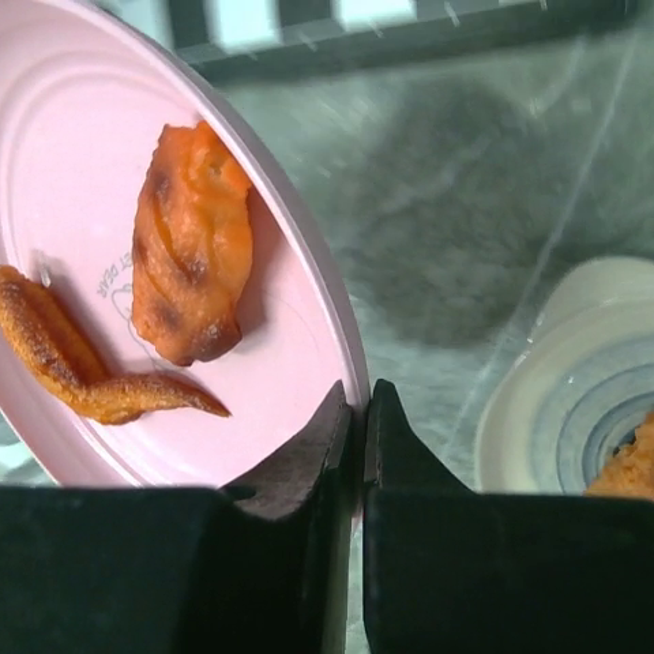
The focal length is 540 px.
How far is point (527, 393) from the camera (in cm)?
26.1
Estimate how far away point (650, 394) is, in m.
0.238
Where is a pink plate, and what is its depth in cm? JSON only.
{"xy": [56, 101], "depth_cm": 15.3}
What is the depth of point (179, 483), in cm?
20.7
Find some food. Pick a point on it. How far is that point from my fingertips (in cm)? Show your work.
Where the fingertips would meet: pixel (364, 390), depth ≈ 14.9 cm
Food: pixel (192, 232), depth ≈ 13.9 cm
Forward = object depth - fingertip depth = 13.9 - 14.9 = -1.0 cm
Right of the fingertips ≈ -4.4 cm
Down from the fingertips ≈ -4.2 cm
Distance = √(forward² + right² + down²) = √((-1.0)² + (-4.4)² + (-4.2)²) = 6.2 cm
